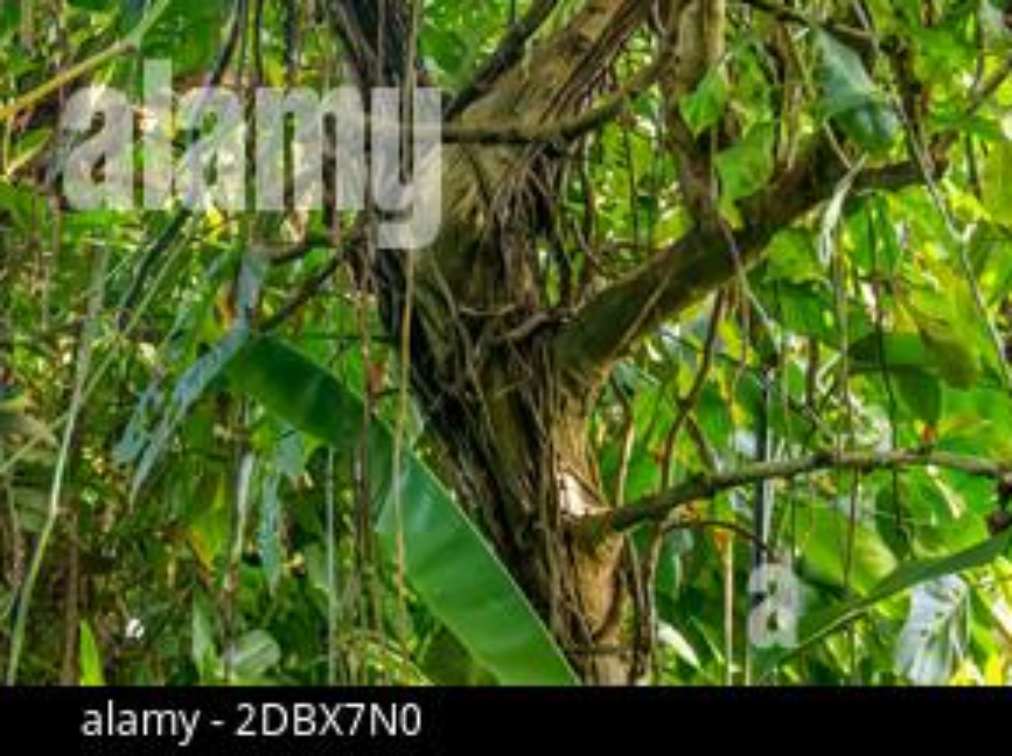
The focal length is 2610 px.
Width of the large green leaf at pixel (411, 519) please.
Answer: The physical width of the large green leaf at pixel (411, 519) comes out to 14 centimeters.
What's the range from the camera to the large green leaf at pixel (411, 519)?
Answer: Looking through the camera, the large green leaf at pixel (411, 519) is about 443 centimeters away.
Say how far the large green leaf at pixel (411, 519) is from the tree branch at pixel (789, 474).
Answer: The tree branch at pixel (789, 474) lies at a distance from the large green leaf at pixel (411, 519) of about 67 centimeters.
